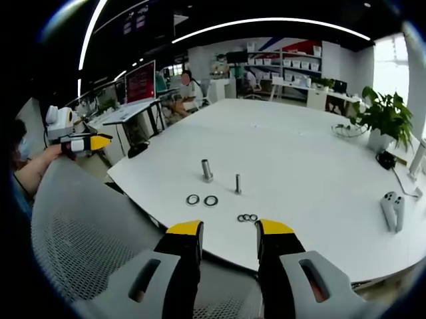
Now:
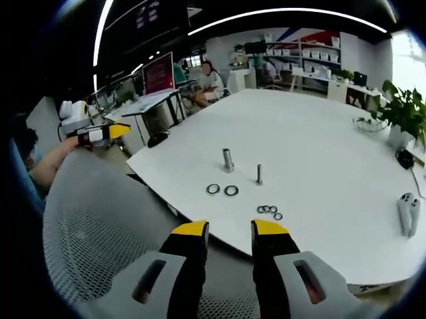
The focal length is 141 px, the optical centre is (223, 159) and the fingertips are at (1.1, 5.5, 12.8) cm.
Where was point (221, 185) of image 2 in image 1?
[200, 196]
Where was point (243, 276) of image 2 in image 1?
[230, 284]
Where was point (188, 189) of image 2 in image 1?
[168, 199]
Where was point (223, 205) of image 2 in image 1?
[204, 215]
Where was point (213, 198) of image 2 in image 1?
[193, 208]
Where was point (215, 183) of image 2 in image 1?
[195, 194]
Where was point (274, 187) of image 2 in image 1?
[254, 195]
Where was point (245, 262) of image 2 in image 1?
[229, 270]
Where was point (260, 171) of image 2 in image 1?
[239, 181]
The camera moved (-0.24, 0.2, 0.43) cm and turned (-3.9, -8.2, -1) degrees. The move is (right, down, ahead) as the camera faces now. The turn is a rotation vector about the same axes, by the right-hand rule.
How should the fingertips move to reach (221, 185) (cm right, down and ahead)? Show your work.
In image 1: (200, 196)
Lens distortion: small
With the camera's turn undone = (200, 196) rotated by (3.9, 8.2, 1) degrees = (220, 185)
Shift in x = 220 - 221 = -1 px, too small to triangulate
Depth by eye: about 36.5 cm
Right of the camera: about -0.5 cm
Down from the camera: about 6.9 cm
From the fingertips = (right, down, depth) - fingertips = (-0.5, 6.9, 36.5) - (1.1, 5.5, 12.8) = (-1.6, 1.4, 23.7) cm
Is that point where the fingertips would close? no
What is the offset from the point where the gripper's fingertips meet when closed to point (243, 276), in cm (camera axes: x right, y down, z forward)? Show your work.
In image 1: (230, 284)
Lens distortion: too large to triangulate
Depth by eye: about 17.9 cm
Right of the camera: about 3.5 cm
Down from the camera: about 20.4 cm
From the fingertips = (right, down, depth) - fingertips = (3.5, 20.4, 17.9) - (1.1, 5.5, 12.8) = (2.4, 14.9, 5.1) cm
Is that point where the fingertips would close? no
